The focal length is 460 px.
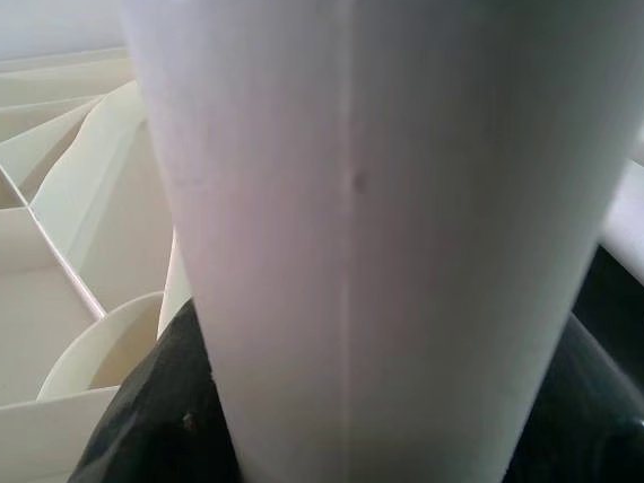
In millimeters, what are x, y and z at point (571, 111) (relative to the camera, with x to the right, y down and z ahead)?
(25, -13, 45)

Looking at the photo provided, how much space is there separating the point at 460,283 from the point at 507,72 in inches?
0.88

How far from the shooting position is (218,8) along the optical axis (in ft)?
0.139

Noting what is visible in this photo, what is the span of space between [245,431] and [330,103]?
0.135 ft

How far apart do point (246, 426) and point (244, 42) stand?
0.045 metres

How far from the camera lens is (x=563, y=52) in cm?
4.2

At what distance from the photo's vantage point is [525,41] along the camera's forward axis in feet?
0.136

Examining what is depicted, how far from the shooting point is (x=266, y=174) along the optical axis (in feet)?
0.157

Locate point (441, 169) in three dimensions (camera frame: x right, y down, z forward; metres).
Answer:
(0.012, -0.007, 0.045)

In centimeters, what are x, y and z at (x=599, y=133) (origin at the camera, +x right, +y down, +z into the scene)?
(2.9, -1.1, 4.8)

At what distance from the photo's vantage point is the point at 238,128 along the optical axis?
47 millimetres

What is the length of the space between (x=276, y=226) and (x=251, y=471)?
3.4 cm

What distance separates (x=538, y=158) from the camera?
0.152ft

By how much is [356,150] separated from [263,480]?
0.144 ft

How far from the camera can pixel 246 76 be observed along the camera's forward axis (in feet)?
0.145

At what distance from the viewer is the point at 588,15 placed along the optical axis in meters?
0.042

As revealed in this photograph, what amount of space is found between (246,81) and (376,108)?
13 mm

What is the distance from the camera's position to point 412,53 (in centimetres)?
4.2
